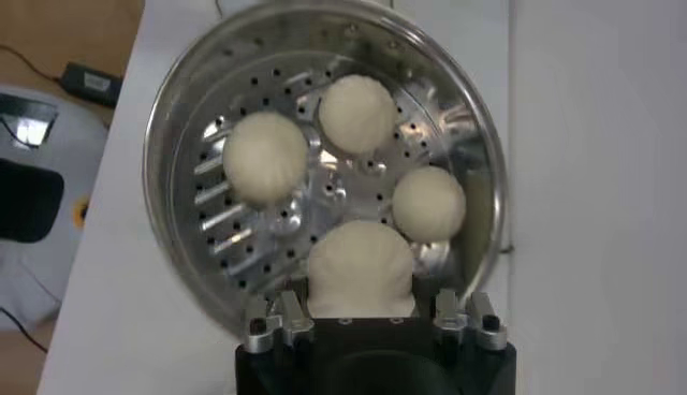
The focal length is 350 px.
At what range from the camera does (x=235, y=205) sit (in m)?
0.316

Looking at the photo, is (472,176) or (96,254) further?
(96,254)

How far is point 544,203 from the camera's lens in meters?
0.536

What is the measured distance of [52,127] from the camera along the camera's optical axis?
86.8cm

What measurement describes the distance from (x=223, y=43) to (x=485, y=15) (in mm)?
557

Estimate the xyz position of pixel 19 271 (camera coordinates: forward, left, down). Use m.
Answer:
(0.797, 0.743, 0.152)

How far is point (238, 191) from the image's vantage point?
290 millimetres

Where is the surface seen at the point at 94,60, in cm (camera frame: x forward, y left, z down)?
(114.4, 82.1, -46.9)

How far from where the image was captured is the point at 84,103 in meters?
1.105

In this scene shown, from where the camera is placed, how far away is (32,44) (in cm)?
110.6

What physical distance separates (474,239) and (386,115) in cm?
14.2

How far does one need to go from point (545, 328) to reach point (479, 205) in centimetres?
29.0

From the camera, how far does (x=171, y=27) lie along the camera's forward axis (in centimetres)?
48.4

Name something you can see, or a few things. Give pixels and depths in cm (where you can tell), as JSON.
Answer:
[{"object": "basket", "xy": [323, 161], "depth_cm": 34.6}, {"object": "held bun", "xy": [360, 271]}]

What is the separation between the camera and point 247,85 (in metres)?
0.332

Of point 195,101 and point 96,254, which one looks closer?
point 195,101

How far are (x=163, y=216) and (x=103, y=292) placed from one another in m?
0.238

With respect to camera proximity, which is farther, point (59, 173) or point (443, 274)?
point (59, 173)
